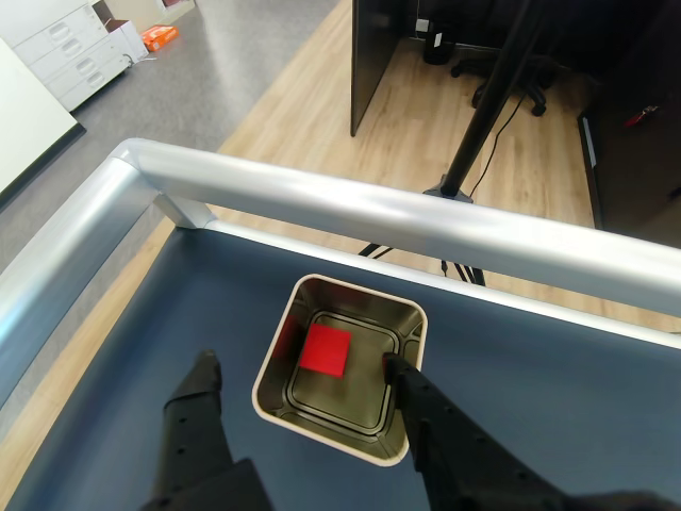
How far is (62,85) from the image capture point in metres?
1.52

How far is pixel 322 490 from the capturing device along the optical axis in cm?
17.3

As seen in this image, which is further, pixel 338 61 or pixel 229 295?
pixel 338 61

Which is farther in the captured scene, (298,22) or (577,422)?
(298,22)

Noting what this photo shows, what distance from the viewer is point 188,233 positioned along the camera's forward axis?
0.786 feet

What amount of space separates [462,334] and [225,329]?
18.4 cm

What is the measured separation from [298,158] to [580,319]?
4.345 feet

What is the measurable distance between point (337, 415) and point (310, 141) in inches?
55.46

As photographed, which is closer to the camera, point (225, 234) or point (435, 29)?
point (225, 234)

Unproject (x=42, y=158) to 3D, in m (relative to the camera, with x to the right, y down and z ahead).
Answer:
(-1.611, -0.541, 1.416)

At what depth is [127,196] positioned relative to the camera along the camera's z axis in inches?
6.87

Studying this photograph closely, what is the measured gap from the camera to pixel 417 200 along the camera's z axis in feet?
0.47

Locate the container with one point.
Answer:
[276,398]

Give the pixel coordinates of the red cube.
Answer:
(324, 350)

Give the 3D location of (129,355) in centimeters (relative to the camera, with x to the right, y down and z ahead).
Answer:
(-16.2, 7.9, 20.7)

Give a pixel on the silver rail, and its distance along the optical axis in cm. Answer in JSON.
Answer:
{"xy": [426, 223], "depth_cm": 14.0}

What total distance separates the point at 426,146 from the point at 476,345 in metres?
1.34

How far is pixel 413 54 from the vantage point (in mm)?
1638

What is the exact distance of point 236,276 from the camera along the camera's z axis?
22.4 cm

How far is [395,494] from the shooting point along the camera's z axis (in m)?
0.17
